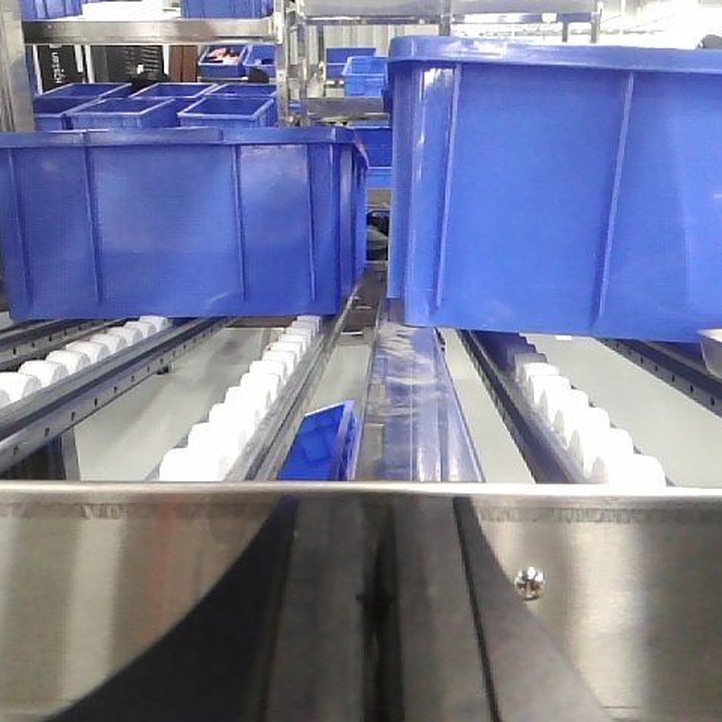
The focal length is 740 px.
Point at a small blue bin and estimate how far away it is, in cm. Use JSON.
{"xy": [169, 224], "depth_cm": 68.1}
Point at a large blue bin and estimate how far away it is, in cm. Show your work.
Position in the image: (621, 194)
Opposite edges: (616, 337), (631, 47)
Apparent size = √((631 − 616)² + (337 − 47)²) = 290 px
Real size ≈ 17.3 cm
Distance = focal length × real size / apparent size = 740 × 17.3 / 290 = 44.1 cm
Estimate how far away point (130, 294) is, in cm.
70.3
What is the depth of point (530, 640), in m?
0.075
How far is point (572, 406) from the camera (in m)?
0.373
